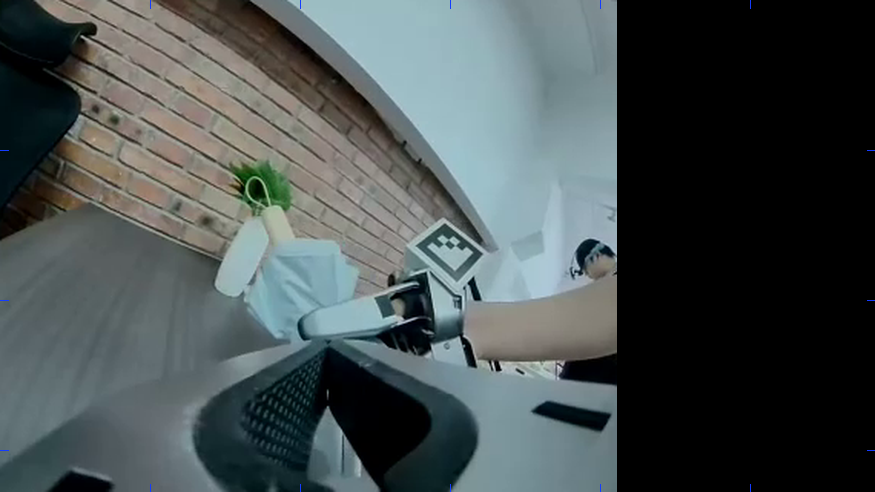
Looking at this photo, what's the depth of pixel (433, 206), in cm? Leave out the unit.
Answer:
104.1
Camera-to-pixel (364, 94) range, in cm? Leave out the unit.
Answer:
65.1
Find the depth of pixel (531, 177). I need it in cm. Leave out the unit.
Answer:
116.3
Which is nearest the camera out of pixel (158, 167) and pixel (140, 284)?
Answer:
pixel (140, 284)
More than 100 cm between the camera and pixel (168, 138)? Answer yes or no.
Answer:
no
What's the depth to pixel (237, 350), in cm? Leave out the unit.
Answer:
34.8
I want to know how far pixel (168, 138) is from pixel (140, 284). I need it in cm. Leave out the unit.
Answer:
39.7
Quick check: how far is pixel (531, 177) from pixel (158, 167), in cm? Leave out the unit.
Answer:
206.7
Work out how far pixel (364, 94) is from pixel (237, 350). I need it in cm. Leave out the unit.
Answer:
78.3
